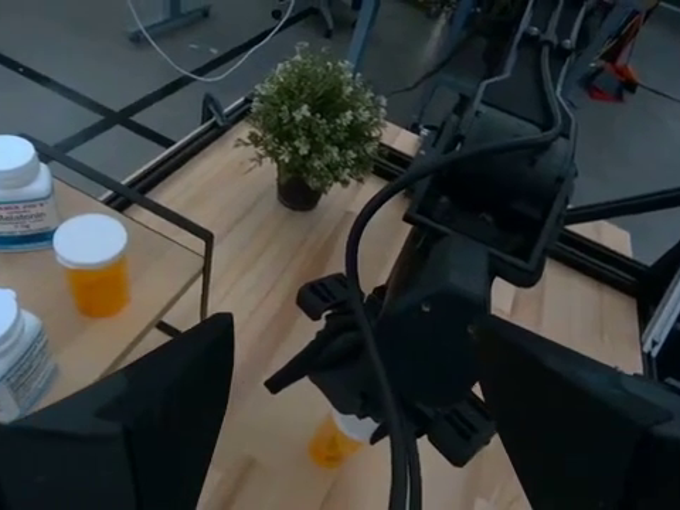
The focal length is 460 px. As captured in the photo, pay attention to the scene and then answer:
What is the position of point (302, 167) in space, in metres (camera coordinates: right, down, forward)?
(-0.047, -0.106, 0.560)

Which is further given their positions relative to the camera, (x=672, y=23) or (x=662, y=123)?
(x=672, y=23)

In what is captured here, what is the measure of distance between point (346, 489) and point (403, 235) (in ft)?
1.260

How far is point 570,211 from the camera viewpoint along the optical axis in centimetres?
72.2

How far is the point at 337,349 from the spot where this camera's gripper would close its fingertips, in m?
0.189

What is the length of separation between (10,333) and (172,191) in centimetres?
44.2

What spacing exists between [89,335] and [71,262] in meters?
0.066

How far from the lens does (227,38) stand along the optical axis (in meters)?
2.881

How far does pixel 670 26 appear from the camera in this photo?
5.301 m

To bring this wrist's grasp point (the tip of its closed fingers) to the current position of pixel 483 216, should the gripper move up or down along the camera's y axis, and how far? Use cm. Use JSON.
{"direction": "up", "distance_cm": 4.2}

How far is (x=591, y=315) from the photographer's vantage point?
700 mm

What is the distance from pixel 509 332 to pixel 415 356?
14.2 cm

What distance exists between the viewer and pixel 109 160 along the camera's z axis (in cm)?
187.2

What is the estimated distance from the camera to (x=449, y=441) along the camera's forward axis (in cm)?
30.6

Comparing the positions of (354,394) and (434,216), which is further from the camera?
(354,394)

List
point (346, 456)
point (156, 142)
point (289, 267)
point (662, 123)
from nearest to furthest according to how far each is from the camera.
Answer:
point (346, 456)
point (289, 267)
point (156, 142)
point (662, 123)

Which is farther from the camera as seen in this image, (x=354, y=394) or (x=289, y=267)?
(x=289, y=267)

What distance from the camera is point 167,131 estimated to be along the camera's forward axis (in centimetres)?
211.2

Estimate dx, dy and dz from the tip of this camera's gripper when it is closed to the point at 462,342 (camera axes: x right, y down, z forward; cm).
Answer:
(5.3, 2.2, 11.2)

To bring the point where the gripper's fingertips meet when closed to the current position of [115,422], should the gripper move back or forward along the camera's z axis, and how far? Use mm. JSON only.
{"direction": "back", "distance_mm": 53}

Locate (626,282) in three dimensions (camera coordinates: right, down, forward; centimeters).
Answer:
(46.5, 4.5, 76.0)

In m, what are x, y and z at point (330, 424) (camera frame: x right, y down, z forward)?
(-0.009, 0.154, 0.414)

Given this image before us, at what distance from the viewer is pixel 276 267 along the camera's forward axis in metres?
0.602

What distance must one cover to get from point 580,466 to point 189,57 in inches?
116.06

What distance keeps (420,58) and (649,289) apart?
2937 millimetres

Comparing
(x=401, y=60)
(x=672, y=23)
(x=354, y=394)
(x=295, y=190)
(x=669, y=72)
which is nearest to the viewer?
(x=354, y=394)

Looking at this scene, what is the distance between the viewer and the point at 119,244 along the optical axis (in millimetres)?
295
